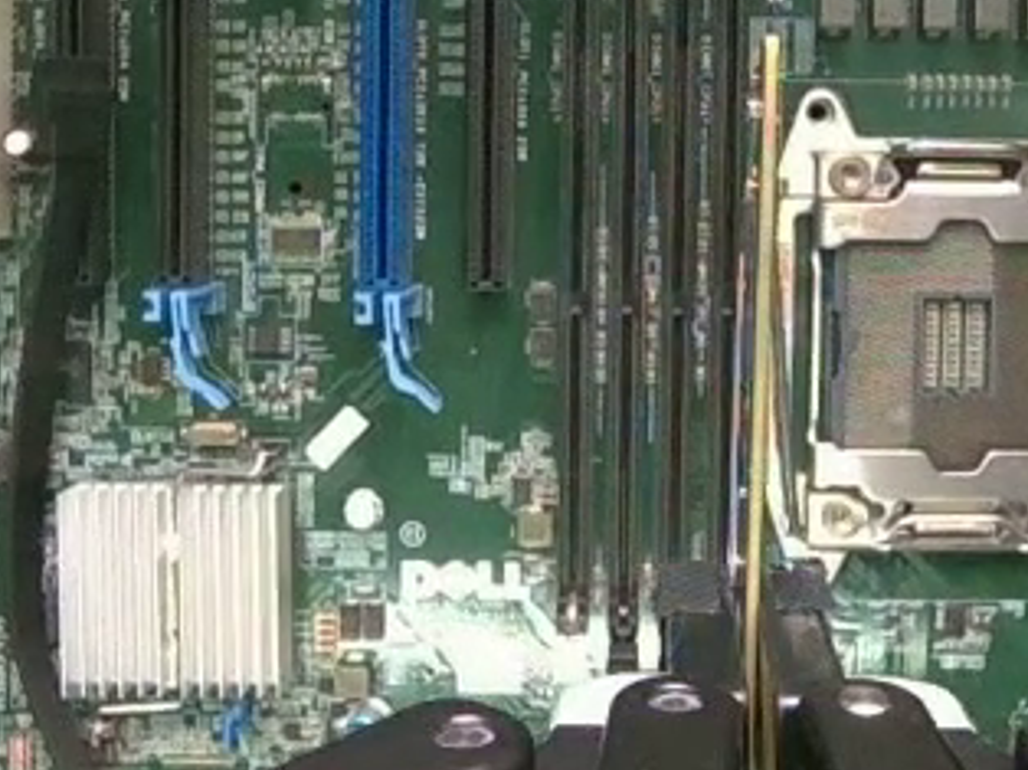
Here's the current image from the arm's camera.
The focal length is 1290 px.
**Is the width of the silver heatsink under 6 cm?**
Yes

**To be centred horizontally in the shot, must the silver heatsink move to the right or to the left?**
Right

